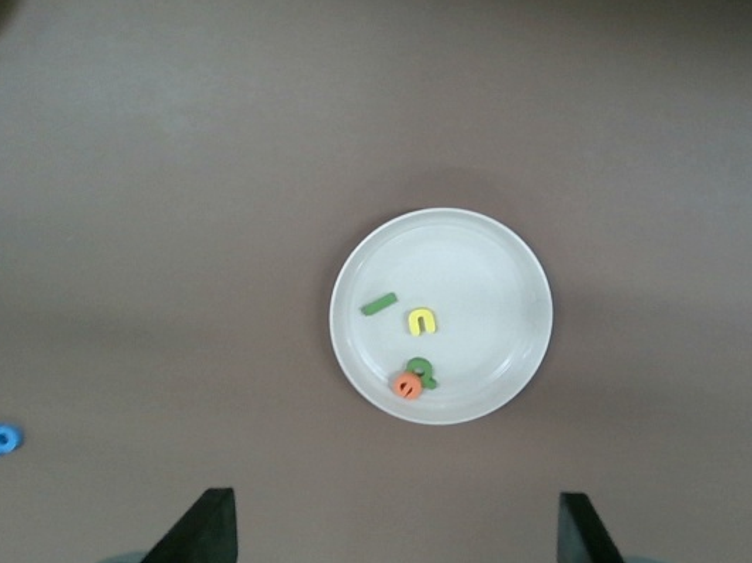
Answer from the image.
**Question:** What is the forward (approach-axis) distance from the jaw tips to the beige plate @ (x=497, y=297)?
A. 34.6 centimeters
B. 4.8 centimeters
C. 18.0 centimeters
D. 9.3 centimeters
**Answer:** A. 34.6 centimeters

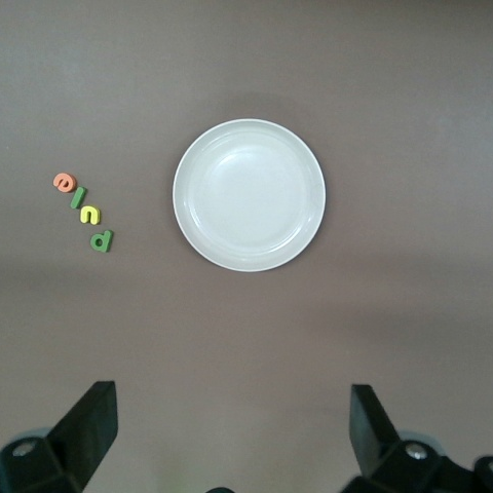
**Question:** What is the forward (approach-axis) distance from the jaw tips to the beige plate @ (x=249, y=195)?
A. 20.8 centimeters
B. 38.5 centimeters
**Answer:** B. 38.5 centimeters

